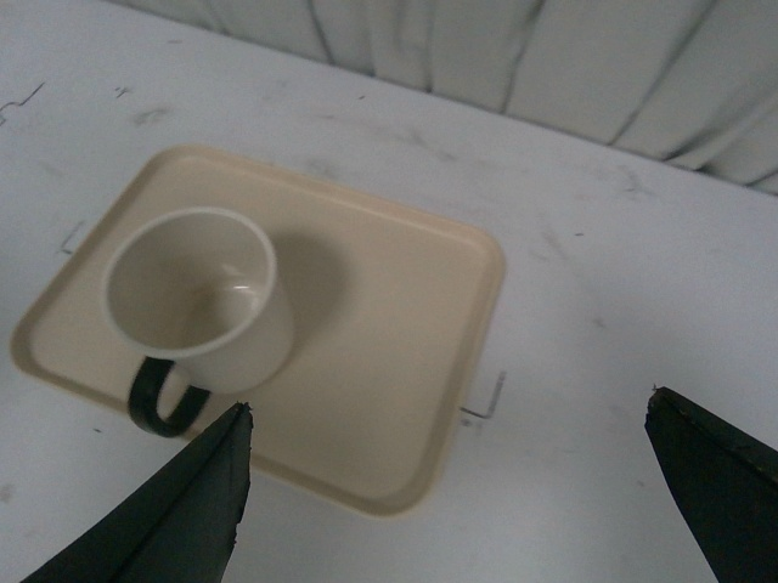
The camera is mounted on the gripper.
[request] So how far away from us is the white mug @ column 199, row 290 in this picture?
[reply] Roughly 34.2 cm
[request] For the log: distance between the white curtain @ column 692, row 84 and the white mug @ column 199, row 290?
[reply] Roughly 37.7 cm
